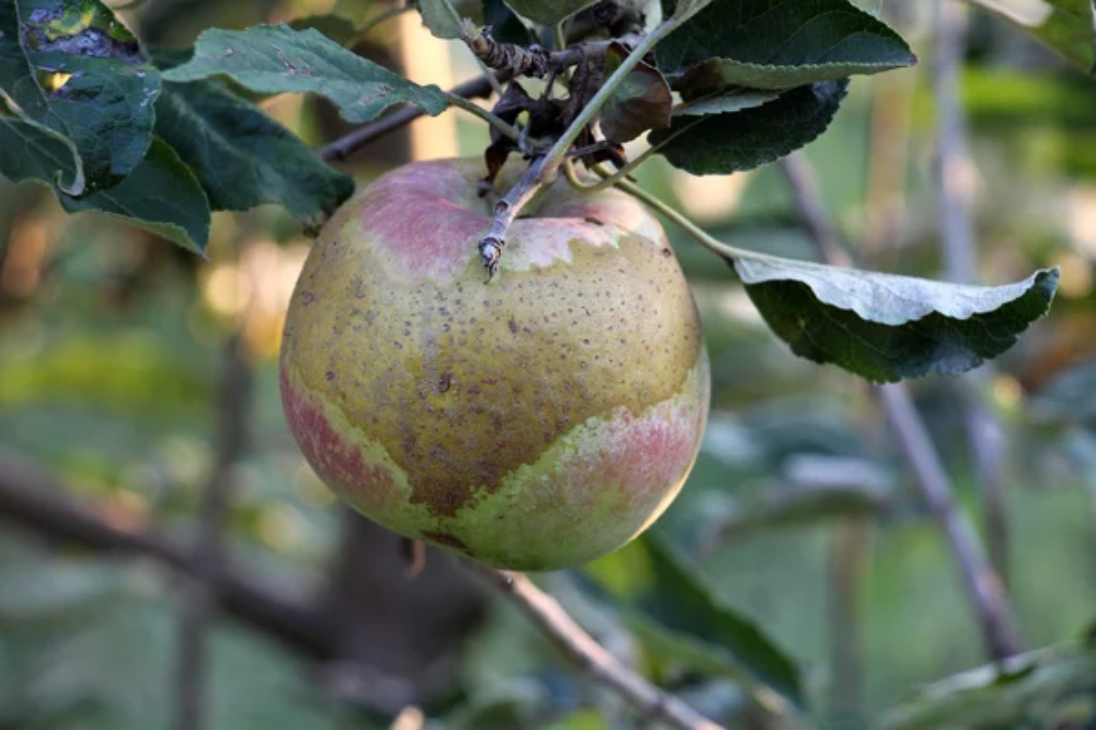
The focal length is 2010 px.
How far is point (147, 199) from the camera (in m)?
0.361
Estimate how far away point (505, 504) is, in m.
0.342
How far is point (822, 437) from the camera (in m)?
0.688
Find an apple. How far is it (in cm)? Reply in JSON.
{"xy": [495, 369], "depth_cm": 33.3}
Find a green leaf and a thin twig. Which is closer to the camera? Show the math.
Green leaf: at (892, 316), depth ≈ 35.5 cm
Thin twig: at (917, 448), depth ≈ 59.1 cm
Depths: 35.5 < 59.1
Closer to the camera: green leaf
